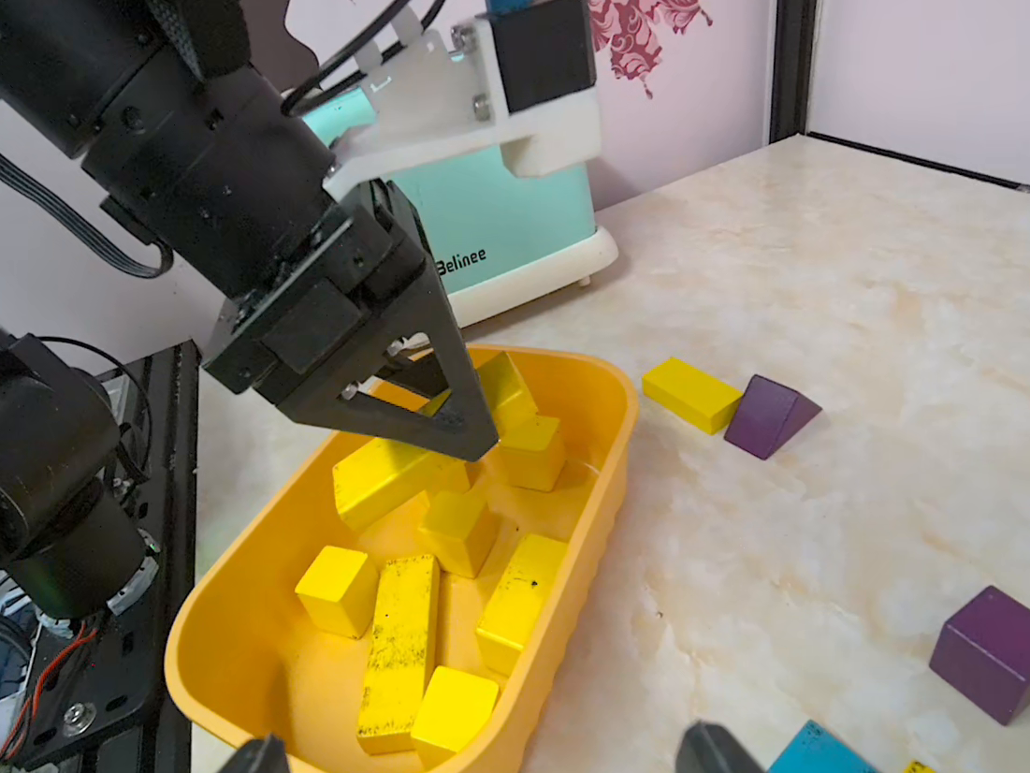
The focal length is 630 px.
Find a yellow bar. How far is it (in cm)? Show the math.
Pixel: (398, 668)
Edges: (385, 753), (417, 555)
Size in pixels = sqrt((417 - 385)**2 + (753 - 555)**2) = 201 px
True size ~ 9.2 cm
Distance from the camera = focal length * true size / size in pixels = 630 * 9.2 / 201 = 28.8 cm
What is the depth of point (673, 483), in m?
0.365
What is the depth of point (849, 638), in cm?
27.7
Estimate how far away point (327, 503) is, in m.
0.352
